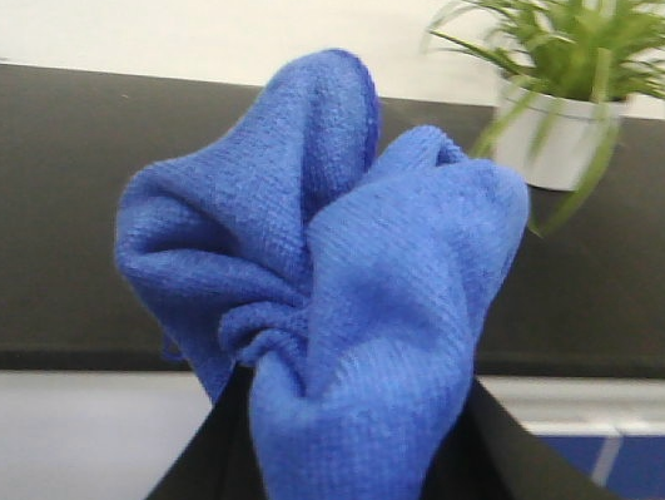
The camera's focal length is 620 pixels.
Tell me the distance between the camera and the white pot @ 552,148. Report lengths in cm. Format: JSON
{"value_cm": 81.9}
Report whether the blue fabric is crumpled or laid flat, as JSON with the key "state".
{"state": "crumpled"}
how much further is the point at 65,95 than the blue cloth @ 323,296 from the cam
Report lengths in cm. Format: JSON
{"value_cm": 88.1}
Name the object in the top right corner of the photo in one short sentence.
It is a green leafy plant in a white pot.
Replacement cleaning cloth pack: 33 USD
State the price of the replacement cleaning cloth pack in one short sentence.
The replacement cleaning cloth pack costs 33 USD.
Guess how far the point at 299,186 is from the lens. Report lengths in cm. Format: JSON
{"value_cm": 10.7}
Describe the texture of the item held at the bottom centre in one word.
Fuzzy
